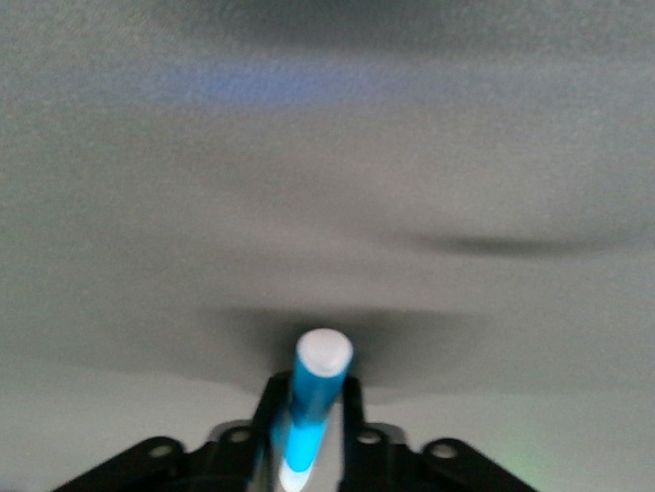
Operator: Looking at this photo, what's the depth of the point at 167,428?
Robot: About 18.9 cm.
Operator: Does the bright blue marker at 308,413 appear closer to the camera than the point at 404,424 in this picture? Write 1 for yes and 0 for no.
Robot: 1
Operator: please estimate depth for the point at 34,337
Robot: About 13.8 cm.
Operator: Please report the distance between the lens and the point at 347,191.
Robot: About 8.8 cm.
Operator: Distance of the point at 444,486 from the lens?
Robot: About 10.0 cm.
Operator: Estimate how far from the lens the point at 144,255 is.
Robot: About 10.6 cm.
